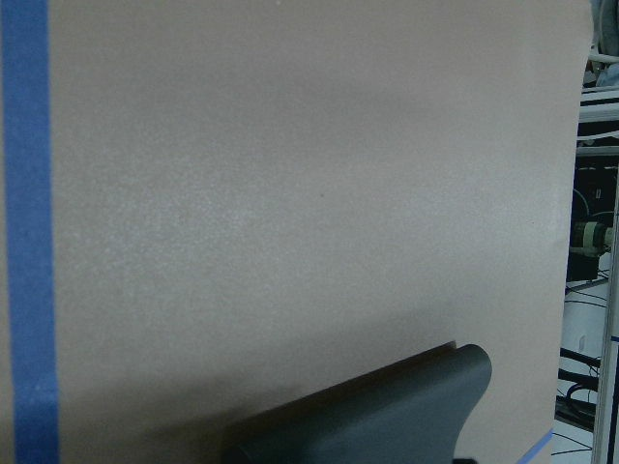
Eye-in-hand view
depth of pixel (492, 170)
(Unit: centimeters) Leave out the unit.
28.5
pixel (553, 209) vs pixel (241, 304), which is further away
pixel (553, 209)
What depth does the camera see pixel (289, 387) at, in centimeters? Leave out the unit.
18.0
